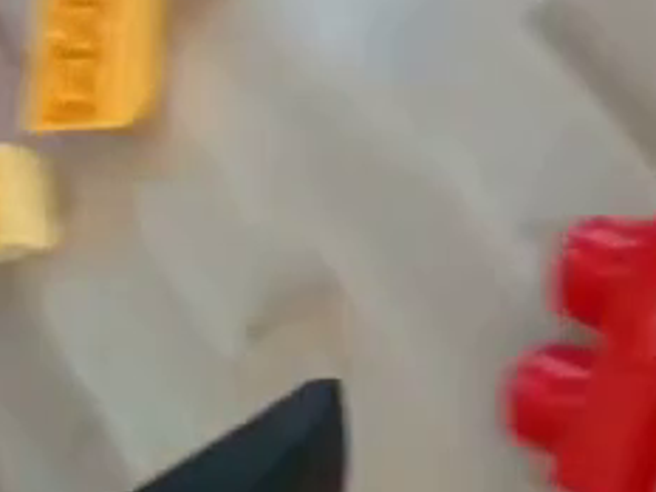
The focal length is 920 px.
Estimate the real-world distance between the spot at (434,436) and the spot at (510,114). approx. 8.8 cm
Would you say the spot at (241,207) sits under 20 cm away from the camera? no
Give the depth of the spot at (125,134) relative to the camera. approx. 31.4 cm
Is the distance from the camera to the spot at (651,405) smaller than the distance from the camera to the spot at (434,436)? yes
depth of the spot at (648,151) approx. 22.2 cm
